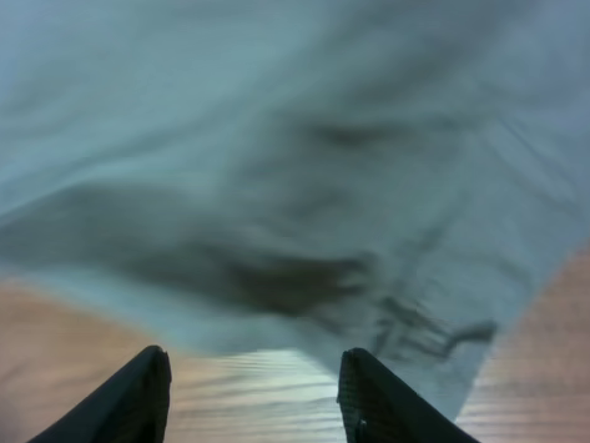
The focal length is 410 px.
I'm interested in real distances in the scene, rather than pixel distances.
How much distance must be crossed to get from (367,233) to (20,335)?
0.265m

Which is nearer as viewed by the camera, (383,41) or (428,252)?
(383,41)

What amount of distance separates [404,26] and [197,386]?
0.817 ft

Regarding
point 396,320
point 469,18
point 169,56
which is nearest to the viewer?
point 469,18

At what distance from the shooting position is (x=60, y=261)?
258 millimetres

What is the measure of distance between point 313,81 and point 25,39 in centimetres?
16.5

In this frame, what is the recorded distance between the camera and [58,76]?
21.8 cm

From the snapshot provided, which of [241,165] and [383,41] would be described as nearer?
[383,41]

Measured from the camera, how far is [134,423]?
6.9cm

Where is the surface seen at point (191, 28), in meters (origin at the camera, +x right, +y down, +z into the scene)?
(-0.053, -0.098, 0.200)

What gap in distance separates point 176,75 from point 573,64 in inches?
7.23

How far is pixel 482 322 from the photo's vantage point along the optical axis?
9.05 inches

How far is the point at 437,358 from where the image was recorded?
24.1 cm

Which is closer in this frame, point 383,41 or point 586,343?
point 383,41

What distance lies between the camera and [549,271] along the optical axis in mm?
216

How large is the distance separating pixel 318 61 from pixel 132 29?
0.100 m

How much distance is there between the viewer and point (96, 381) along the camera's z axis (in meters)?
0.287

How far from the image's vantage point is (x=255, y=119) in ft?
0.692

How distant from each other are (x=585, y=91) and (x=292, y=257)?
15.6 centimetres

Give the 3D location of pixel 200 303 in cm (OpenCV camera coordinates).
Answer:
(-6.0, 5.2, 25.2)

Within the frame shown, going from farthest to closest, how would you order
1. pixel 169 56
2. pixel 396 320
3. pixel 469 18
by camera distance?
pixel 396 320 → pixel 169 56 → pixel 469 18

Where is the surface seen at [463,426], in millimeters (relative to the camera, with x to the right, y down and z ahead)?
(100, 123, 253)

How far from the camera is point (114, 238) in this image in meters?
0.246
